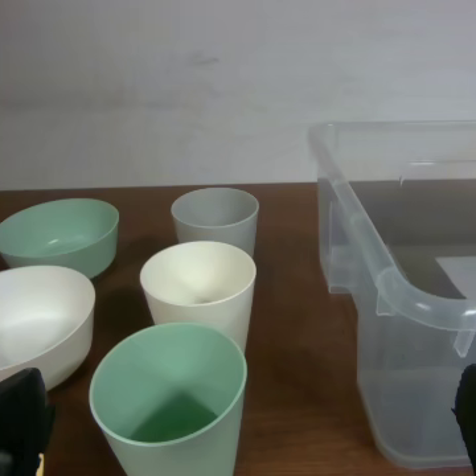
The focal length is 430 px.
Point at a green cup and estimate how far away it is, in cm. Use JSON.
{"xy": [168, 396], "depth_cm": 26.5}
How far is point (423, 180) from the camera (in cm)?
42.2
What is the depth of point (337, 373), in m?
0.324
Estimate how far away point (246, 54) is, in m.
0.538
